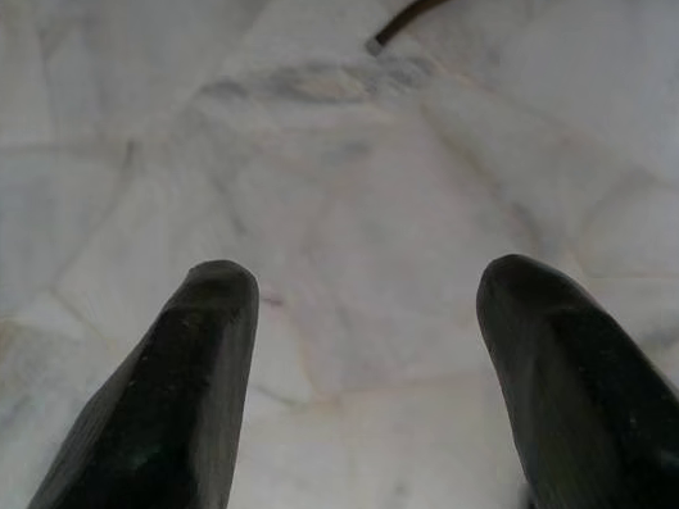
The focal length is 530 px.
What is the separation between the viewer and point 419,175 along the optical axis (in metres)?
0.78

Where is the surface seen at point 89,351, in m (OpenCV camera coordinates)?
(-0.390, 0.153, 0.809)

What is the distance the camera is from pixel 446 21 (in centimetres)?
84.2

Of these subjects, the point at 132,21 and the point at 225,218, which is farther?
the point at 132,21

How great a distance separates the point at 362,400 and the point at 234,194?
1.227ft

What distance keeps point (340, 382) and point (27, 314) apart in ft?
1.77

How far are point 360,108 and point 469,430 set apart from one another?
49.7 cm

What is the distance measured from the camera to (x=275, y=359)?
728 mm

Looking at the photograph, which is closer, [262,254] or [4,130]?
[262,254]

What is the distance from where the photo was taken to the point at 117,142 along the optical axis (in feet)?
2.92

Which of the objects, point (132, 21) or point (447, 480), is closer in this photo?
point (447, 480)

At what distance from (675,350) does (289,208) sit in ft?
1.77

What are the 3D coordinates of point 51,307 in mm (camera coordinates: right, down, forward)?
(-467, 86, 843)

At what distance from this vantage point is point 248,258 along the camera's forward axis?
78.8 centimetres

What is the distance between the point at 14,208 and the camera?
35.70 inches

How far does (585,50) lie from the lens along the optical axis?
82.9 centimetres

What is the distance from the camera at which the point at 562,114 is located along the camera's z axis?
79.5 centimetres

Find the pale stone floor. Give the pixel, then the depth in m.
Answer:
(345, 181), 0.795 m
